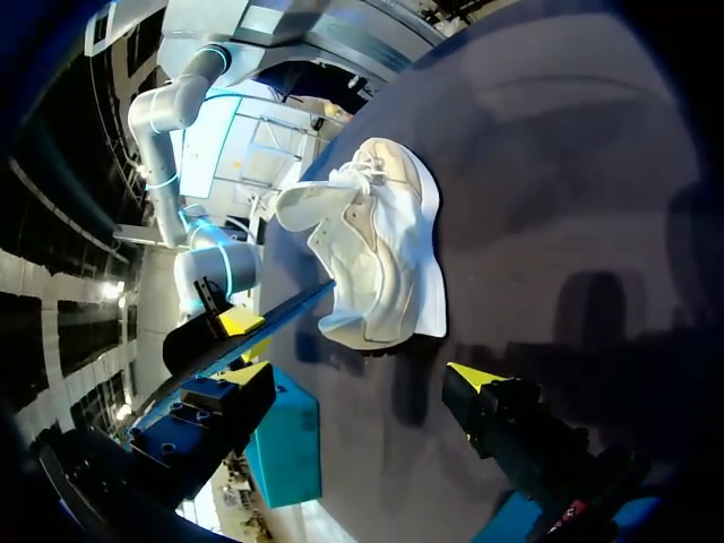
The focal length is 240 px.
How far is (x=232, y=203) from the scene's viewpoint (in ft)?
13.60

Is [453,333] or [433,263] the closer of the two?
[453,333]

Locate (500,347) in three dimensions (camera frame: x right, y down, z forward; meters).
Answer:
(0.127, 0.063, 0.181)

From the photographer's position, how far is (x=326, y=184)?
0.20m

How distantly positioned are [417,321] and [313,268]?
0.36 metres

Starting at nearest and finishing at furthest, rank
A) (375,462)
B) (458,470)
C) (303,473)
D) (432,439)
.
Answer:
1. (458,470)
2. (432,439)
3. (375,462)
4. (303,473)

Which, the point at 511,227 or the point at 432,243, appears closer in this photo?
the point at 511,227

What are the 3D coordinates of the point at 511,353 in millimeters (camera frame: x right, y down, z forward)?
(133, 67, 170)

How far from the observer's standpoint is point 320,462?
0.42m

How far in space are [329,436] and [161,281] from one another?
23.762 ft

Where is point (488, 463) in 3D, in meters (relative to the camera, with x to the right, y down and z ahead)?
(0.127, 0.183, 0.155)

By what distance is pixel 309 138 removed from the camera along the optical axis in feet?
9.93

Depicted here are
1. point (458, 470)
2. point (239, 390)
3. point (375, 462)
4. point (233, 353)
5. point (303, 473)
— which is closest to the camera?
point (239, 390)

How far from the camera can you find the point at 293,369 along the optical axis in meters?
0.58

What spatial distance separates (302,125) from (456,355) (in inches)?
157.37

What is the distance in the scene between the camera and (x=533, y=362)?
0.496 feet

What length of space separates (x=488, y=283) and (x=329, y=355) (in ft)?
1.06

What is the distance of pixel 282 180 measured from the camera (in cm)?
369.8

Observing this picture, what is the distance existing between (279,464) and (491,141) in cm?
65.1

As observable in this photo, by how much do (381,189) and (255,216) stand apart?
4032 millimetres

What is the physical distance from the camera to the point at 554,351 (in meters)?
0.14

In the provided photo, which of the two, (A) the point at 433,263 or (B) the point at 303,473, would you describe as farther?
(B) the point at 303,473

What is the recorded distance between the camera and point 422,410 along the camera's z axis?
0.24 meters
